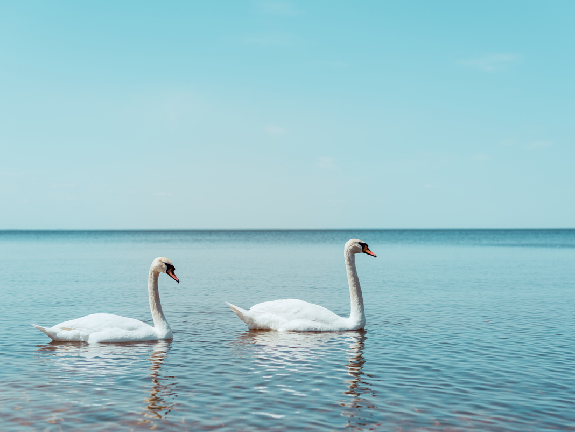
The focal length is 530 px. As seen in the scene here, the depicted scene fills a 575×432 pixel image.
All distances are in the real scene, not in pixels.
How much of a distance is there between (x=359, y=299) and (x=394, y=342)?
1.67m

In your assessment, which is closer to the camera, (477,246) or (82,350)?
(82,350)

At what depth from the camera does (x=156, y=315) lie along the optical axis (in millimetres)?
10882

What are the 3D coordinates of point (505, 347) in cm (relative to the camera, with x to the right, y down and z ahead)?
(434, 262, 1042)

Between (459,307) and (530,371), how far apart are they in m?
7.60

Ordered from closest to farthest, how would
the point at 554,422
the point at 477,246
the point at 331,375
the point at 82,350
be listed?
the point at 554,422 < the point at 331,375 < the point at 82,350 < the point at 477,246

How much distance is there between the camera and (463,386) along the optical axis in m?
7.71

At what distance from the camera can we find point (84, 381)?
7.93m

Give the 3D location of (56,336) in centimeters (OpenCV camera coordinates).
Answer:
(-457, 239, 1045)

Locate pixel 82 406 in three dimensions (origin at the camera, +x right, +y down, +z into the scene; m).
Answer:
(-2.67, 2.48, 6.85)

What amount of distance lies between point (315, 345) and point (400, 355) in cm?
173

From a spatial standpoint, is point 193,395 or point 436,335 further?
point 436,335

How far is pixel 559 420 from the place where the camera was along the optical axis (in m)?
6.47

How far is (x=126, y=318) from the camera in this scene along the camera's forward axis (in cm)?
1060

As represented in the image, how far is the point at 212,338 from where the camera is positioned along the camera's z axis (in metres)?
11.3

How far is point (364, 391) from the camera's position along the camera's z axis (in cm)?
754

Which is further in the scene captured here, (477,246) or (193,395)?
(477,246)

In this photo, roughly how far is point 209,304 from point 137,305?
2.27m

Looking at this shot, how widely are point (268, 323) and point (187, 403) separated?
5.06 m

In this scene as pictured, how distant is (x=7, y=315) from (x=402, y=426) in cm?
1197

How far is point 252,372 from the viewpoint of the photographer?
27.7 feet

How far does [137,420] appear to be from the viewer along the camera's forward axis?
6425 millimetres

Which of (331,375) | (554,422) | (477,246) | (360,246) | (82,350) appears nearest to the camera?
(554,422)
